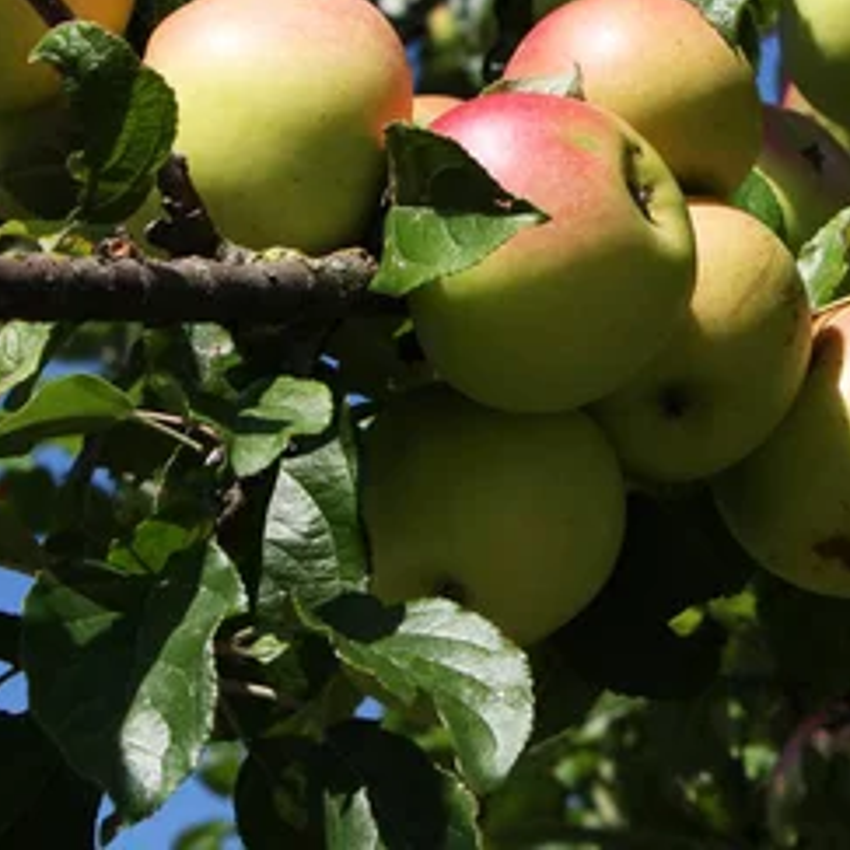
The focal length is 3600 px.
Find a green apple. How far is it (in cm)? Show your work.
Location: (561, 264)
Edges: (533, 411), (589, 103)
Apparent size = √((589 - 533)² + (411 - 103)²) = 313 px
Physical size ≈ 7.0 cm
Depth = focal length · physical size / apparent size = 3600 · 7.0 / 313 = 80.5 cm
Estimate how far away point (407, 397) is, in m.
0.851
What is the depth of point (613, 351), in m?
0.807
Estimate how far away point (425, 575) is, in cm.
82.8
